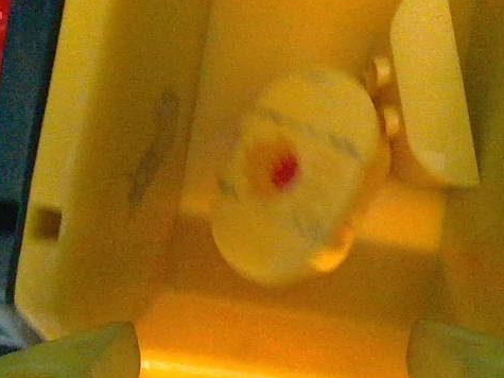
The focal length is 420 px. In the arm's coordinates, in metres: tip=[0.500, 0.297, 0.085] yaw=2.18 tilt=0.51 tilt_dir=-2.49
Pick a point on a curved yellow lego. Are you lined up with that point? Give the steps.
Curved yellow lego: at (435, 89)
Spot straight below the gripper: (276, 291)
Offset right in the image: about 0.048 m
Offset up in the image: about 0.065 m
Image right, in the arm's axes = (cos(yaw), sin(yaw)) = (cos(2.18), sin(2.18)) = (-0.572, 0.820)
Image up, in the arm's axes = (-sin(yaw), cos(yaw)) = (-0.820, -0.572)
Move = offset right * image right + offset up * image up = 0.048 * (-0.572, 0.820) + 0.065 * (-0.820, -0.572) = (-0.081, 0.002) m
Goal = tip + move = (0.500, 0.297) + (-0.081, 0.002) = (0.419, 0.299) m
Length of the move = sqrt((-0.081)^2 + 0.002^2) = 0.081 m
Lined up (within 0.02 m)? 0.081 >= 0.02, so no
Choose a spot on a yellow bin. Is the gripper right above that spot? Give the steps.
Yellow bin: at (97, 142)
Spot straight below the gripper: (276, 291)
Offset right in the image: about -0.035 m
Offset up in the image: about 0.044 m
Image right, in the arm's axes = (cos(yaw), sin(yaw)) = (cos(2.18), sin(2.18)) = (-0.572, 0.820)
Image up, in the arm's axes = (-sin(yaw), cos(yaw)) = (-0.820, -0.572)
Move = offset right * image right + offset up * image up = -0.035 * (-0.572, 0.820) + 0.044 * (-0.820, -0.572) = (-0.016, -0.054) m
Goal = tip + move = (0.500, 0.297) + (-0.016, -0.054) = (0.484, 0.243) m
Length of the move = sqrt((-0.016)^2 + (-0.054)^2) = 0.056 m
Lined up (within 0.02 m)? 0.056 >= 0.02, so no
